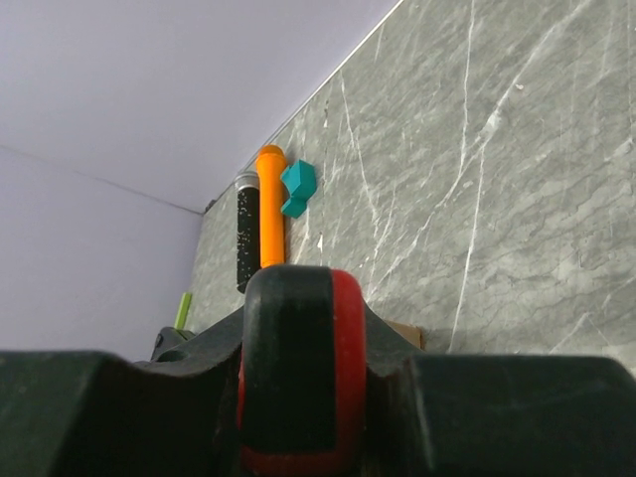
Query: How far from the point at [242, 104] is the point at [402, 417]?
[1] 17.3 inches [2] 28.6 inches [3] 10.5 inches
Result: 2
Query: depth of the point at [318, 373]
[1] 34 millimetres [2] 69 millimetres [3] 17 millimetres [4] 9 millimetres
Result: 2
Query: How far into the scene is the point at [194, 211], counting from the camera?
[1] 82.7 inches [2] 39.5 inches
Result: 2
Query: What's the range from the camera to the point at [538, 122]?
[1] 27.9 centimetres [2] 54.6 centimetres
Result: 1
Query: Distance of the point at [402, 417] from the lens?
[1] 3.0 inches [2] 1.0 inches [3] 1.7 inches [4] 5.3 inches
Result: 3
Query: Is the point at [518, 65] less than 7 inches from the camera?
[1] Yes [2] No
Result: 2
